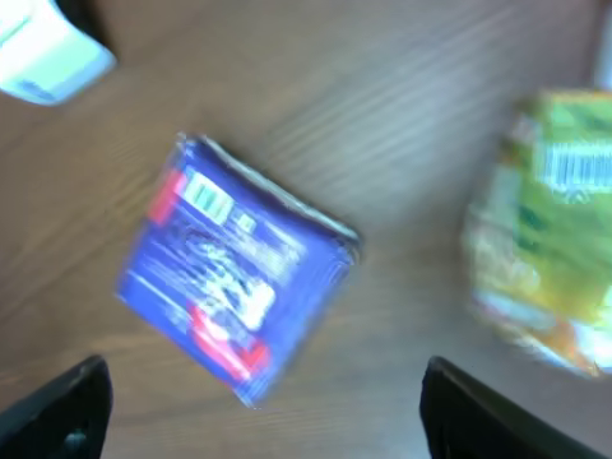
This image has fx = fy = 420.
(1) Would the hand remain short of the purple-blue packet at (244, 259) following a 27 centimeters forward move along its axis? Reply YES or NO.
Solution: NO
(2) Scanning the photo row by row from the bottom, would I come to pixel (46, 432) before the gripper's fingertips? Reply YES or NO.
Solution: YES
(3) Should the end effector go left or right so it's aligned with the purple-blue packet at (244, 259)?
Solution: Left
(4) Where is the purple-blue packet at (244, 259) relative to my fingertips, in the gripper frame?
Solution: Left: 1.3 centimeters, down: 4.9 centimeters, forward: 14.5 centimeters
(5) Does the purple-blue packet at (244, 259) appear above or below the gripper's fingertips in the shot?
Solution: Above
